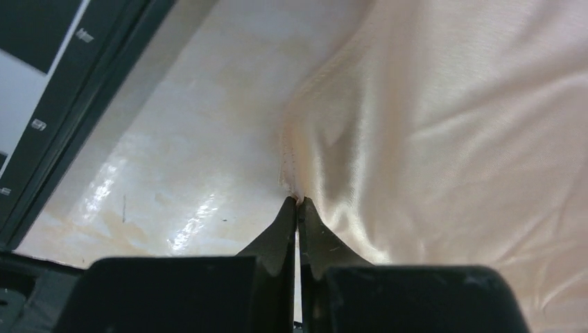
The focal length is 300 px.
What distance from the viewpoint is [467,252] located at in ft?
0.669

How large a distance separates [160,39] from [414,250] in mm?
182

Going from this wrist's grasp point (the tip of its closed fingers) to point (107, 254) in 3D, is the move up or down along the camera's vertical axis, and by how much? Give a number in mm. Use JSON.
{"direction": "down", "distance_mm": 30}

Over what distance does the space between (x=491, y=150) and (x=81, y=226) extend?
0.212 meters

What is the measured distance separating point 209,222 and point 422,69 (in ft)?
0.414

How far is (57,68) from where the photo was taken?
0.083 metres

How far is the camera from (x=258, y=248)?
0.084m

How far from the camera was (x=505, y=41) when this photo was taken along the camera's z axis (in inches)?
4.61

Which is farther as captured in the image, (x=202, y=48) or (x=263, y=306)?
(x=202, y=48)

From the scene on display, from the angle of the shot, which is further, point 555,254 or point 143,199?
point 555,254

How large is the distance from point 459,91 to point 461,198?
7.1cm

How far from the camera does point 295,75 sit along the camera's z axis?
11.5 cm

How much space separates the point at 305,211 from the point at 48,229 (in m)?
0.132

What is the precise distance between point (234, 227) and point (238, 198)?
0.023 meters

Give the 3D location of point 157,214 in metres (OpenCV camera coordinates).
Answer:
(-0.072, 0.024, 0.151)

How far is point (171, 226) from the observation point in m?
0.158

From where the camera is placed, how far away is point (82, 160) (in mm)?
126

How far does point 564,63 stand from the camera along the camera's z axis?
12.6 centimetres

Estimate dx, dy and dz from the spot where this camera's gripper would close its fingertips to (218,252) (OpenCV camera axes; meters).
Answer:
(-0.047, 0.031, 0.026)

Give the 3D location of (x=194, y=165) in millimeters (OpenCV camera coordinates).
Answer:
(-47, 0, 135)

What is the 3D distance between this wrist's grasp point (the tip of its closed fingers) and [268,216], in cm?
2.3

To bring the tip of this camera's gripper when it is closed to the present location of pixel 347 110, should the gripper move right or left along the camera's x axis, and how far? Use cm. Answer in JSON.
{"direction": "right", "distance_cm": 2.1}

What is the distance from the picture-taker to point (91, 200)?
140mm

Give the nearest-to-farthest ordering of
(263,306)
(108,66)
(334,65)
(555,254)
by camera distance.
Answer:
1. (263,306)
2. (108,66)
3. (334,65)
4. (555,254)

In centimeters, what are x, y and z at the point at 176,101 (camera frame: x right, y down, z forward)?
(-4.7, -2.5, 11.5)

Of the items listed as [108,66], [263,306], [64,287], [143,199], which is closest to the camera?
[263,306]

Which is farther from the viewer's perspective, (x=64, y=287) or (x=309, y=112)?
(x=64, y=287)
